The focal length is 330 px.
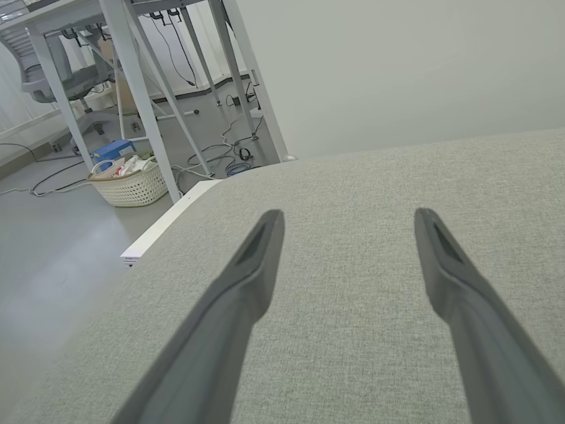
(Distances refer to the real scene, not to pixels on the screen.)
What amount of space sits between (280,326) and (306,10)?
581mm

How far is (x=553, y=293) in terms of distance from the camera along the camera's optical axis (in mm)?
193

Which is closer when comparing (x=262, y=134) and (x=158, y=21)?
(x=262, y=134)

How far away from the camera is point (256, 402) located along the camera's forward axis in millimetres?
223

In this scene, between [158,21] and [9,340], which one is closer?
[9,340]

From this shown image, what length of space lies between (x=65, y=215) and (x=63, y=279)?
66.6cm

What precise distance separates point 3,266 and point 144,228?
764mm

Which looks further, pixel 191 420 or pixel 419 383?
pixel 419 383

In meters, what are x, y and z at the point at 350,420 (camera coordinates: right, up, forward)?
(0.040, -0.122, 0.192)

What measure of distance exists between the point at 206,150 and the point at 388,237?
5.666 feet

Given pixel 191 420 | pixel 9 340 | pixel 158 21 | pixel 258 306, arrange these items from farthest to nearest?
1. pixel 158 21
2. pixel 9 340
3. pixel 258 306
4. pixel 191 420

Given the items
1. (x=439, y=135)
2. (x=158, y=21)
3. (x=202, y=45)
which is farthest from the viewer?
(x=202, y=45)

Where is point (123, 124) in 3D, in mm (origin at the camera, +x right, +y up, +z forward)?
(-1160, 652, 2592)

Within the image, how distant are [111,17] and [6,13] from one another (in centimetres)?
179.6

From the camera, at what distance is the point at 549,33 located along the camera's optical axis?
0.458 m

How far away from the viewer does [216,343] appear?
0.068 metres

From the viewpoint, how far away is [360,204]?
348mm

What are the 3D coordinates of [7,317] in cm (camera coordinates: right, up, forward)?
(-99.9, -38.5, 134.4)

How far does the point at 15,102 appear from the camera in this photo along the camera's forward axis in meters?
3.043

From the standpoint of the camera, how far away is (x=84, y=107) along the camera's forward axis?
9.638 ft

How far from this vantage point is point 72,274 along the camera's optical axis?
1421 millimetres

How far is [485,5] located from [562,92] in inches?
8.34

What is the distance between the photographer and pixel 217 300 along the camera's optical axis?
7.5 cm
